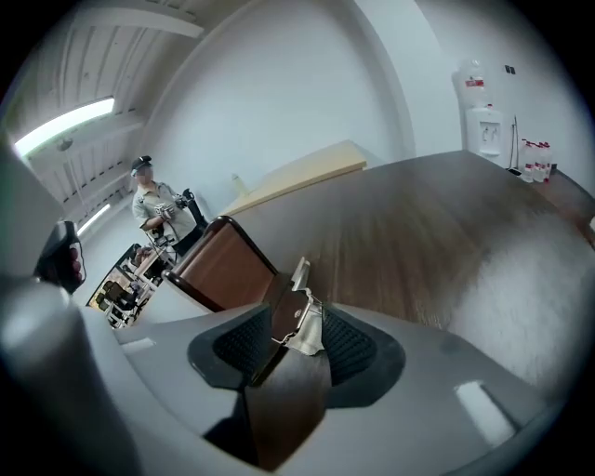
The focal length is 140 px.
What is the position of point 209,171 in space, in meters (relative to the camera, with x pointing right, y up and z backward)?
(-1.282, 0.961, -1.764)

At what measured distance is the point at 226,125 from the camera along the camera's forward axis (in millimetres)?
1293

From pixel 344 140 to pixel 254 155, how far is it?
3.386 ft

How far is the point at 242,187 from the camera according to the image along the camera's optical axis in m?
0.972

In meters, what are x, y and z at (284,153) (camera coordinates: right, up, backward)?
(-0.146, 0.933, -1.442)

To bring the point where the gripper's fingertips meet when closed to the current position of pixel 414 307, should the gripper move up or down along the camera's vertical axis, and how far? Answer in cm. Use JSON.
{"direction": "down", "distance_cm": 1.9}

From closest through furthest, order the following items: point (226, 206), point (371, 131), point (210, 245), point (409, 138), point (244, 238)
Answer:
point (210, 245) → point (244, 238) → point (409, 138) → point (371, 131) → point (226, 206)

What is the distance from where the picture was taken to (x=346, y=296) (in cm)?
15.5

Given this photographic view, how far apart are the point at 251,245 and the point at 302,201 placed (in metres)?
0.274

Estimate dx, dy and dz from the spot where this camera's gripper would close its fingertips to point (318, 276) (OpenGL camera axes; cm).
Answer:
(3.7, -0.4, -8.9)

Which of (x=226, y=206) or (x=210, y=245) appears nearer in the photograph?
(x=210, y=245)

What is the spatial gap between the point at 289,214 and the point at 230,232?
241 millimetres

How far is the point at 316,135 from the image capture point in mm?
1241

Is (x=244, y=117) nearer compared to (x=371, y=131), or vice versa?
(x=371, y=131)

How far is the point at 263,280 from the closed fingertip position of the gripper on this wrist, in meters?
0.109

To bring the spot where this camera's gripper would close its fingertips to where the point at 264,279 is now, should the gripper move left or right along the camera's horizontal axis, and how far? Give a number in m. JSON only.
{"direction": "left", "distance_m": 0.043}

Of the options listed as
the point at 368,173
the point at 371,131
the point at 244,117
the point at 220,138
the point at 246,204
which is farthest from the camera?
the point at 220,138

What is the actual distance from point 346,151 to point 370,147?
0.681 meters

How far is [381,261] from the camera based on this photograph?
16.6 cm

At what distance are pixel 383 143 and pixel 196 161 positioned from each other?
2.415 m

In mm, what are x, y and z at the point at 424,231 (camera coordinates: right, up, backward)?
(185, 7, -163)

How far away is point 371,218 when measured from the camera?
9.31 inches

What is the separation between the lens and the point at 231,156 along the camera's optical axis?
5.127 feet

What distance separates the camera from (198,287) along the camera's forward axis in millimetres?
131

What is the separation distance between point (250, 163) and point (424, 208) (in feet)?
6.003

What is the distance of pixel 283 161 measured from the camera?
1.501 m
